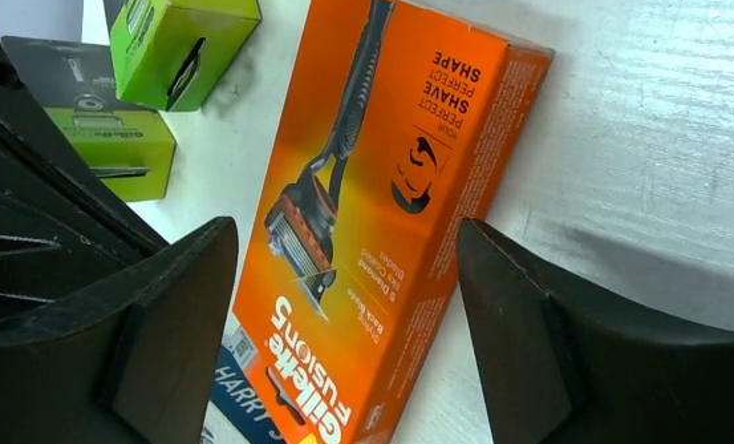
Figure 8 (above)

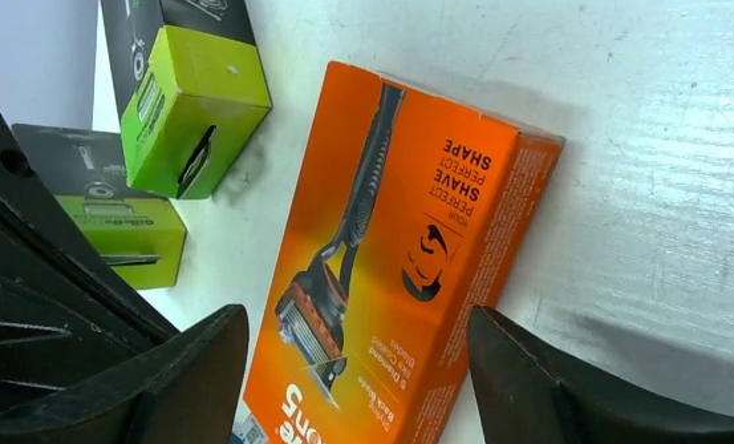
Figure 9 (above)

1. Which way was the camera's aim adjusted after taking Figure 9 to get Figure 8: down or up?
down
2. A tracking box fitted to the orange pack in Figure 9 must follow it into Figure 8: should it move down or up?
up
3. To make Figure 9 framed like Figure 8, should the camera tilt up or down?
down
